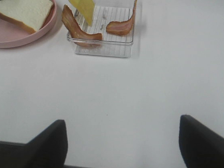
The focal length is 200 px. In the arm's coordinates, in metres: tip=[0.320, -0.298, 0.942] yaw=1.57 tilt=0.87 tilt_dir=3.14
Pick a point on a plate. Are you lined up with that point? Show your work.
Plate: at (16, 37)
Going straight down, the gripper lands at: (115, 167)
Error right in the picture ~ -0.222 m
Error up in the picture ~ 0.268 m
Picture right, in the arm's axes = (cos(yaw), sin(yaw)) = (cos(1.57), sin(1.57)) = (0.001, 1.000)
Picture up, in the arm's axes = (-sin(yaw), cos(yaw)) = (-1.000, 0.001)
Move = error right * picture right + error up * picture up = -0.222 * (0.001, 1.000) + 0.268 * (-1.000, 0.001) = (-0.268, -0.222) m
New position = tip + move = (0.320, -0.298) + (-0.268, -0.222) = (0.052, -0.520) m
Distance to move = sqrt((-0.268)**2 + (-0.222)**2) = 0.348 m
Lined up (within 0.02 m)? 0.348 >= 0.02, so no
